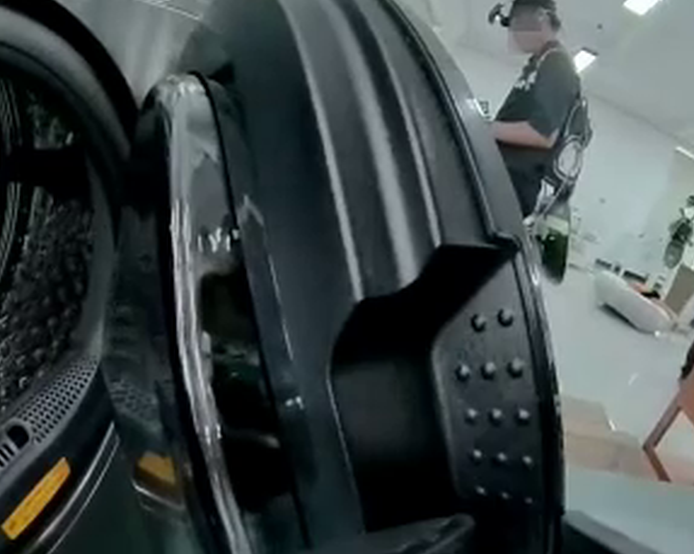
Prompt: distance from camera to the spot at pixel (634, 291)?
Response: 274 centimeters.

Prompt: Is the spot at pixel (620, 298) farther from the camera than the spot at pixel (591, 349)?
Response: Yes.

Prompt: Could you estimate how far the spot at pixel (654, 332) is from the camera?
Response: 265 centimeters.

